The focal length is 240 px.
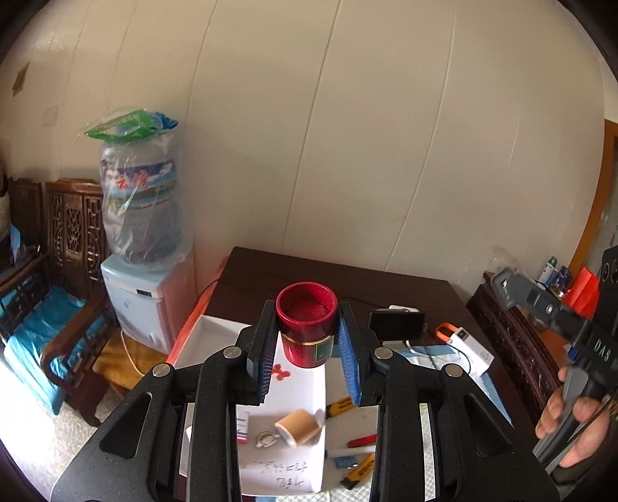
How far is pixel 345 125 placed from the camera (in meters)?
0.626

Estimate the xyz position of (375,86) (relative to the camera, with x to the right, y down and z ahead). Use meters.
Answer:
(0.203, -0.492, 0.562)

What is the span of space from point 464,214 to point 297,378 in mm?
802

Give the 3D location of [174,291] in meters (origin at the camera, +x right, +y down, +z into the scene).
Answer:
(-0.422, 0.126, 0.667)

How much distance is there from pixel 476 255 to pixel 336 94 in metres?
0.840

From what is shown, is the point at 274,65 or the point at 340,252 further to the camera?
the point at 340,252

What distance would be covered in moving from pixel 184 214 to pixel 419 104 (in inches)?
31.86

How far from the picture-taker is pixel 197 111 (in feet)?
1.931

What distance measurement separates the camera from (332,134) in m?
0.640

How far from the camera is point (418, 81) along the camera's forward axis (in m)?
0.541

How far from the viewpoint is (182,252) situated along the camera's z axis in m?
0.639

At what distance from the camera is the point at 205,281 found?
2.869 ft

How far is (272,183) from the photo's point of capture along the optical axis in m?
0.708

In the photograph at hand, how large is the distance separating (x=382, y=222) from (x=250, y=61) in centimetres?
67.4

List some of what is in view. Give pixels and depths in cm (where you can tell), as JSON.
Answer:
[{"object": "dark red round jar", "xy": [306, 323], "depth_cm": 9.6}, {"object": "tan roll", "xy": [296, 428], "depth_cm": 26.9}, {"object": "water dispenser", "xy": [141, 247]}, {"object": "white quilted mat", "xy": [427, 417]}, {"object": "white power bank", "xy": [469, 348], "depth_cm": 47.8}, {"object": "white tray", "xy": [299, 386], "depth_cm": 38.1}]

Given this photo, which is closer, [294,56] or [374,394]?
[374,394]

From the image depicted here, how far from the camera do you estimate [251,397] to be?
0.211 feet

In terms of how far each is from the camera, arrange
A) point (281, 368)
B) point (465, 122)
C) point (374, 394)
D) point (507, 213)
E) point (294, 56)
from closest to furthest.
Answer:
point (374, 394) → point (281, 368) → point (294, 56) → point (465, 122) → point (507, 213)
